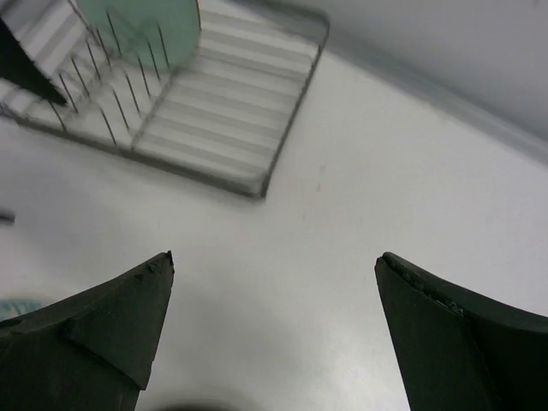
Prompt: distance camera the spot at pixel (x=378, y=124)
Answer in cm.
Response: The camera sees the spot at pixel (x=378, y=124) at a depth of 49.6 cm.

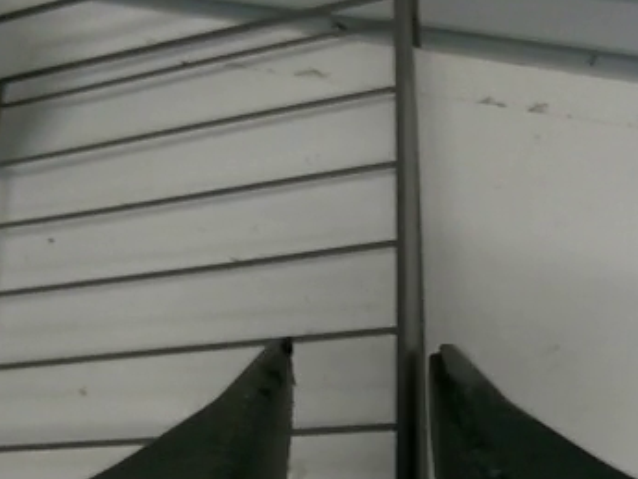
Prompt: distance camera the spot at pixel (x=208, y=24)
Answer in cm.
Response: The camera sees the spot at pixel (x=208, y=24) at a depth of 31.2 cm.

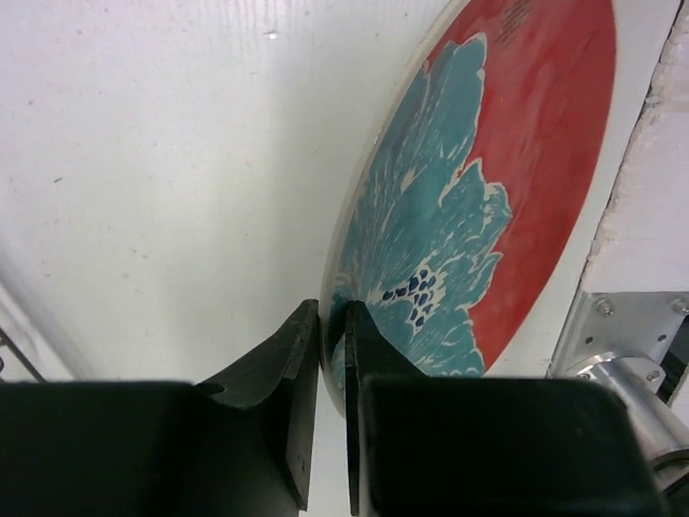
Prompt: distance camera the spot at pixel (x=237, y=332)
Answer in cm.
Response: The camera sees the spot at pixel (x=237, y=332) at a depth of 27.3 cm.

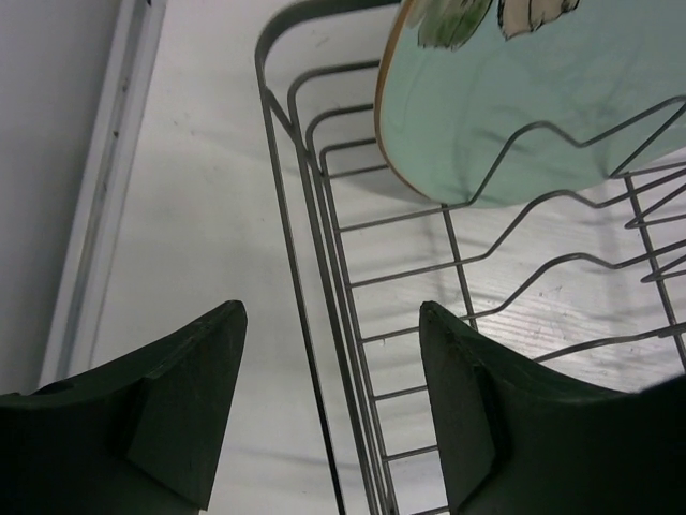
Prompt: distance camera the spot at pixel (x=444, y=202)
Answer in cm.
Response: The camera sees the spot at pixel (x=444, y=202) at a depth of 23.9 cm.

